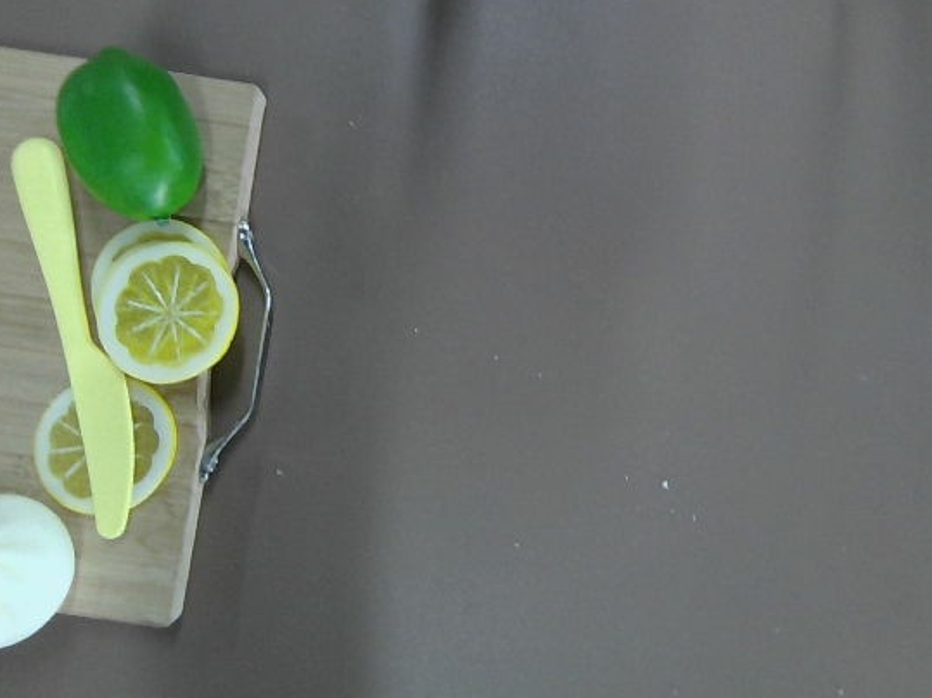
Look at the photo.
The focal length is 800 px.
* **the lemon slice seen at (168,301) span across:** 6 centimeters.
* **distance from camera to the yellow knife:** 34 centimeters.
